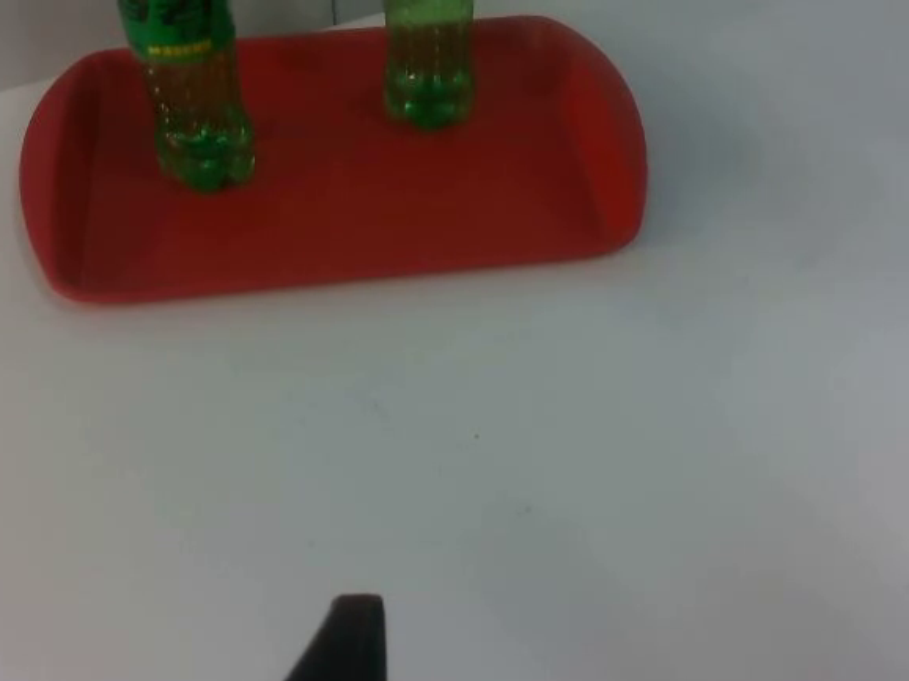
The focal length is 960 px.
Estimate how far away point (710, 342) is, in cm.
53.0
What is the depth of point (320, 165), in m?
0.627
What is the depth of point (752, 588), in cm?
43.3
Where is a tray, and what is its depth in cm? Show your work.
Position in the image: (354, 195)
Opposite edges: (21, 184), (642, 132)
Span in pixels = √((642 − 21)² + (184 − 132)²) = 623 px
True span ≈ 37.8 cm
Distance from the camera = focal length × true span ÷ span in pixels = 960 × 37.8 ÷ 623 = 58.2 cm
